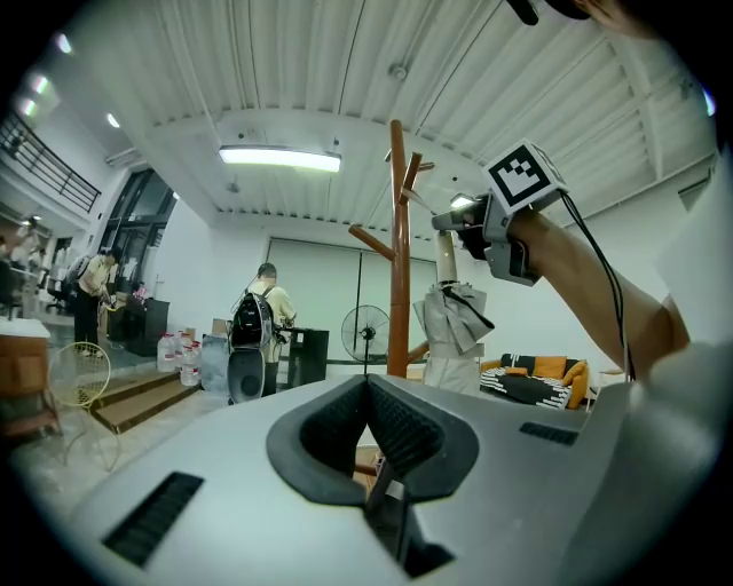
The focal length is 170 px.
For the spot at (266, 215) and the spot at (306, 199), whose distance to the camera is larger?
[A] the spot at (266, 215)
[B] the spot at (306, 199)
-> [A]
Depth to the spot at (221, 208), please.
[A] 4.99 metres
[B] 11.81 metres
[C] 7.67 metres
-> [A]
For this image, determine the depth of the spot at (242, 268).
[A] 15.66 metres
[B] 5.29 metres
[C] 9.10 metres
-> [B]
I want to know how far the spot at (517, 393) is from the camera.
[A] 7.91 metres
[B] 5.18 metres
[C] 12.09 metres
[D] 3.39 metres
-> [D]
